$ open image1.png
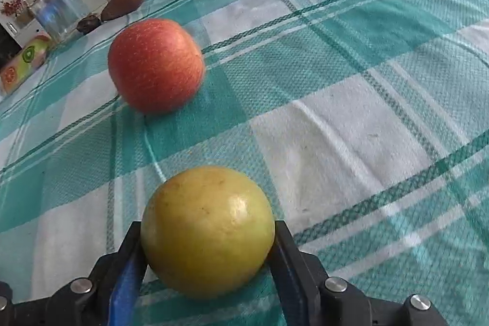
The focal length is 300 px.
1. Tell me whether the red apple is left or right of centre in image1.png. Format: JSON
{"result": "left"}
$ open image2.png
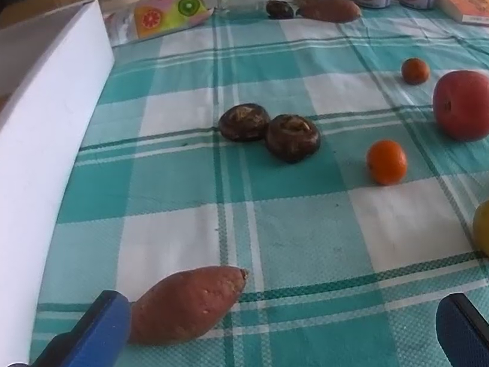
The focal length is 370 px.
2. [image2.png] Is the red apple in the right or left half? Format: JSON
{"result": "right"}
